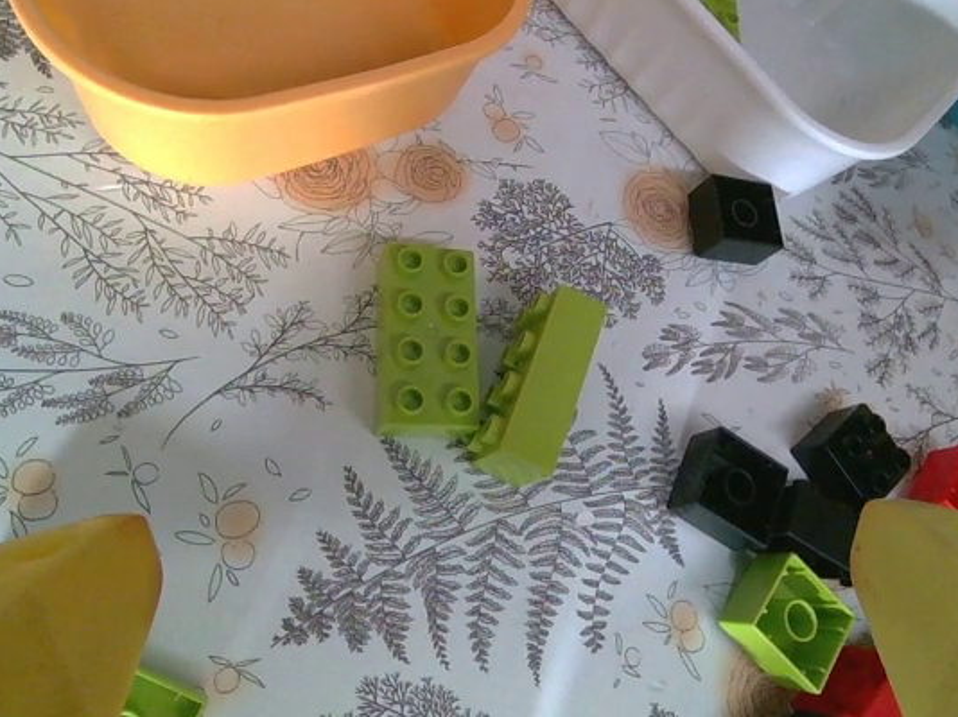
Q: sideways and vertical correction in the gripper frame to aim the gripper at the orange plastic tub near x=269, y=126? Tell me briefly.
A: The gripper should go 6.7 centimeters left and 2.5 centimeters up.
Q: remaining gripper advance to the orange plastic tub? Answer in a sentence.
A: Only counting the approach direction, the orange plastic tub is forward of the fingertip plane by 13.5 centimeters.
